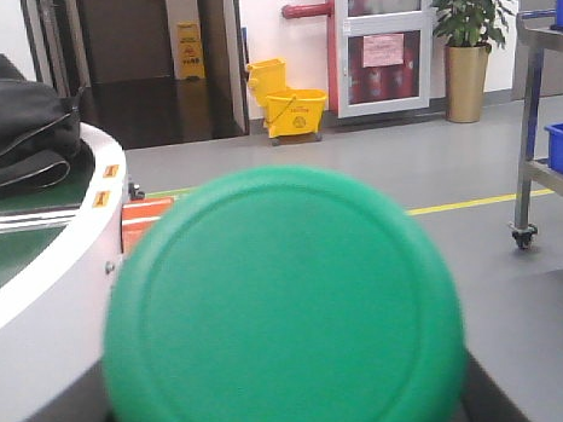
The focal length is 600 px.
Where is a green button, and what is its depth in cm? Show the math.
Position in the image: (283, 337)
Edge pixels: (104, 339), (464, 339)
Size in the image = 464 - 104 = 360 px
Physical size: about 4.3 cm
Depth = focal length * physical size / size in the image = 600 * 4.3 / 360 = 7.2 cm
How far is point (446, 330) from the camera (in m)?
0.071
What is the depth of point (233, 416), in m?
0.067
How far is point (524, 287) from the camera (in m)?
2.221
